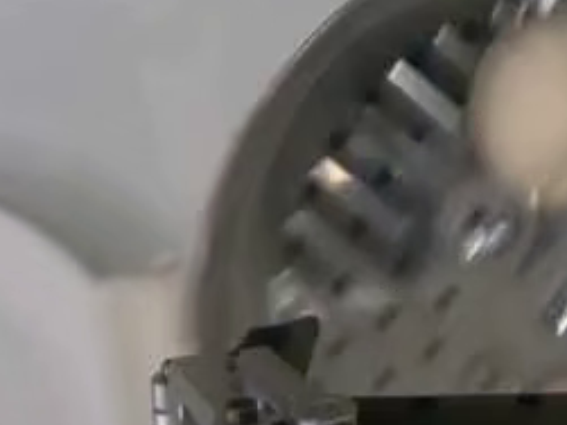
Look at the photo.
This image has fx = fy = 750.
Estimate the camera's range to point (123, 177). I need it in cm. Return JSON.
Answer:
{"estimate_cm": 47.4}
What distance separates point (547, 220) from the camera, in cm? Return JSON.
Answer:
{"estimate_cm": 30.9}
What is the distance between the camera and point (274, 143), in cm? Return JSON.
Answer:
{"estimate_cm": 30.3}
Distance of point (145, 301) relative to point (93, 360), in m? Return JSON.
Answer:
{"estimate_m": 0.215}
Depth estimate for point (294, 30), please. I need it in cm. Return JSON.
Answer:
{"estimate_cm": 45.1}
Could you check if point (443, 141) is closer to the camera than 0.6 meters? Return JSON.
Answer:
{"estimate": true}
